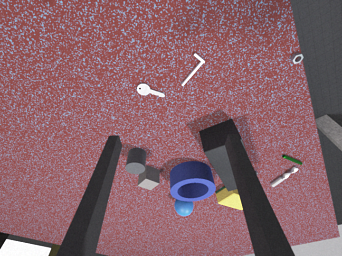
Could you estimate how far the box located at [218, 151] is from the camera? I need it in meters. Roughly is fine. 0.30
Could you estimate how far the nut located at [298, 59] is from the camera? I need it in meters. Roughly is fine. 0.25
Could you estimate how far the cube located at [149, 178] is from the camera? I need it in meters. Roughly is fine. 0.39
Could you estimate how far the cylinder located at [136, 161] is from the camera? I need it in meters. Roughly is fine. 0.35
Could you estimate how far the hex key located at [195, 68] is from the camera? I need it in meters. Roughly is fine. 0.26
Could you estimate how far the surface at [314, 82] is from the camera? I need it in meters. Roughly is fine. 1.22
